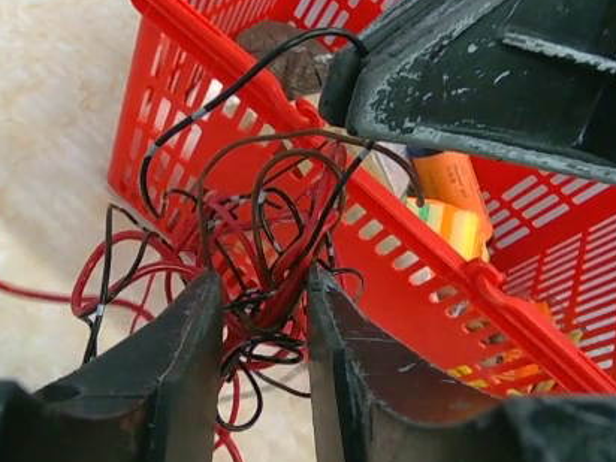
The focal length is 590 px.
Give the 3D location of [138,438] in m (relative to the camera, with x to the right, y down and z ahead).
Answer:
(-0.016, 0.020, 0.055)

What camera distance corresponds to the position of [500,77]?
0.121 meters

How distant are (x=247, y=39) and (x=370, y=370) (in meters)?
0.537

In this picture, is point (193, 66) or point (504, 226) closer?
point (193, 66)

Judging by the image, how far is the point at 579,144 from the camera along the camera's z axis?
145 millimetres

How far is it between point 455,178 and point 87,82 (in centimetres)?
39.9

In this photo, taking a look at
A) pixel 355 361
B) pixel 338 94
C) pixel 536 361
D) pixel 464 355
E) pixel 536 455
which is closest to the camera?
pixel 536 455

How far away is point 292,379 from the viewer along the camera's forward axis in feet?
1.790

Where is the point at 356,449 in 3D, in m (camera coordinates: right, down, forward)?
(0.006, 0.025, 0.069)

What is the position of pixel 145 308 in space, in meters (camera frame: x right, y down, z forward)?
(-0.142, 0.068, 0.503)

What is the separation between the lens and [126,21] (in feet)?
2.212

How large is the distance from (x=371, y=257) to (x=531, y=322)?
109 millimetres

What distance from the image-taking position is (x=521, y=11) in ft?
0.382

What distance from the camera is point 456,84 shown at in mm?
115

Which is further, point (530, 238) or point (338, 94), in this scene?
point (530, 238)

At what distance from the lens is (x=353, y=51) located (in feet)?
0.354

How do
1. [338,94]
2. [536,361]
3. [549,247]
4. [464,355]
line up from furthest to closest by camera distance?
[549,247] > [464,355] > [536,361] > [338,94]

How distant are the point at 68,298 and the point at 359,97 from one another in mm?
427

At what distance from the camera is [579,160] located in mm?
135

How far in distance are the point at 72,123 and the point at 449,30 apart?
527 mm

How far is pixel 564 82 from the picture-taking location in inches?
5.22

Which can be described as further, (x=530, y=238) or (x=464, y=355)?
(x=530, y=238)

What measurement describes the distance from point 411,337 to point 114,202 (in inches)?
11.65
